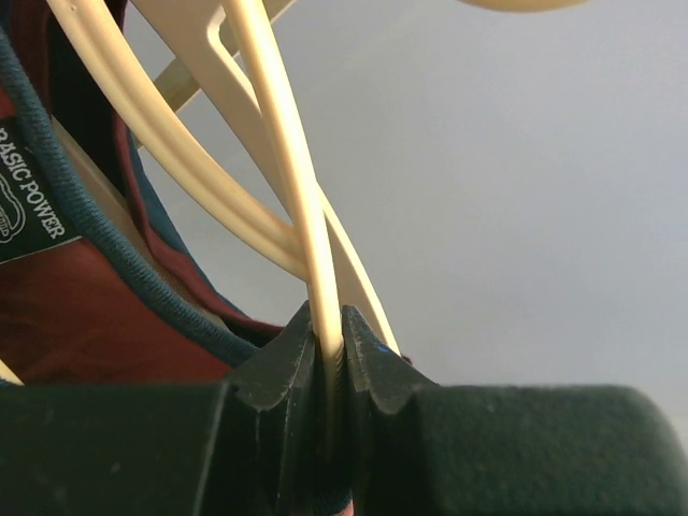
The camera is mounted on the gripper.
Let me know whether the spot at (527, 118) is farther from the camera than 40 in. No.
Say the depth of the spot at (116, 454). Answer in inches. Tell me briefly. 1.2 in or so.
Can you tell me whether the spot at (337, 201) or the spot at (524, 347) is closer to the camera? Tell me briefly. Should be the spot at (337, 201).
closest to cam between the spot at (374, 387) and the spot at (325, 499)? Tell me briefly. the spot at (374, 387)
